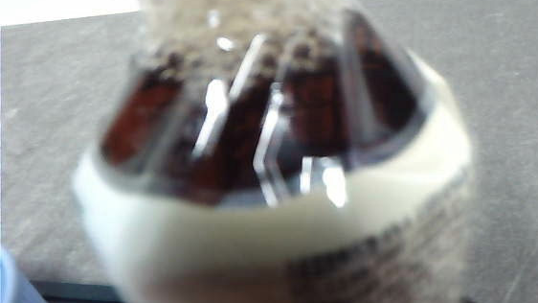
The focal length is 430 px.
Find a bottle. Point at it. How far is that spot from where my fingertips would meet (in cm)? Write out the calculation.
Where the fingertips would meet: pixel (317, 279), depth ≈ 12.3 cm
Bottle: pixel (273, 184), depth ≈ 20.0 cm
Ahead = object depth - fingertip depth = 20.0 - 12.3 = 7.7 cm
Right of the fingertips ≈ -2.0 cm
Down from the fingertips ≈ -2.6 cm
Straight-line distance = √(ahead² + right² + down²) = √(7.7² + (-2.0)² + (-2.6)²) = 8.4 cm
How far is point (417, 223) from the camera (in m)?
0.214
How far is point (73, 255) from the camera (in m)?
0.291
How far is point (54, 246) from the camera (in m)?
0.300
